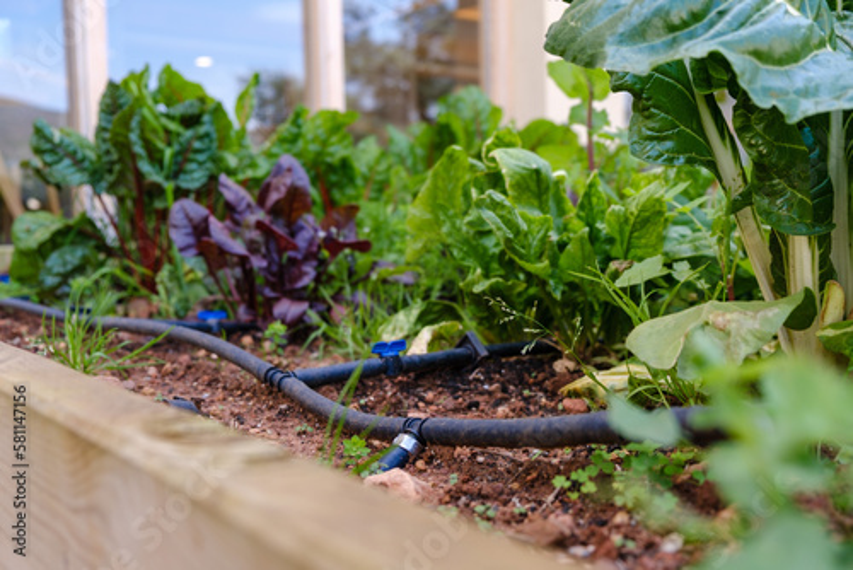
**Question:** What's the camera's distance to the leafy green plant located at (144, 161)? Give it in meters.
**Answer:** It's roughly 1.298 m from the lens.

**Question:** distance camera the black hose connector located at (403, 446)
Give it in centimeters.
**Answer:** The camera is 76.6 cm from the black hose connector located at (403, 446).

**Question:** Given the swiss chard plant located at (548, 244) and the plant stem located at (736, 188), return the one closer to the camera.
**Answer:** The plant stem is nearer.

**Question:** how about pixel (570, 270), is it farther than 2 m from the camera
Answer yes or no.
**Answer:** No

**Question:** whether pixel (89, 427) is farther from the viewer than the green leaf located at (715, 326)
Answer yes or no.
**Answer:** No

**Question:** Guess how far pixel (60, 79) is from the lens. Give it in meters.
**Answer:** Maybe 1.785 m.

